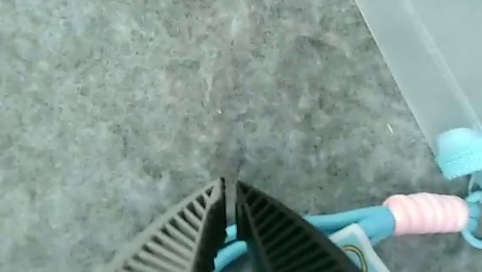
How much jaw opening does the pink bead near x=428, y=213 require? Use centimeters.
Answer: 1.5 centimeters.
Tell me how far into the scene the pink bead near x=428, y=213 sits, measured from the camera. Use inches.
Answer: 5.6 inches.
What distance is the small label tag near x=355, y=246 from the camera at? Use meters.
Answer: 0.123 meters.
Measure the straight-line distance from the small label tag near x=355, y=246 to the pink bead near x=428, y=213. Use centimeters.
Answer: 3.7 centimeters.
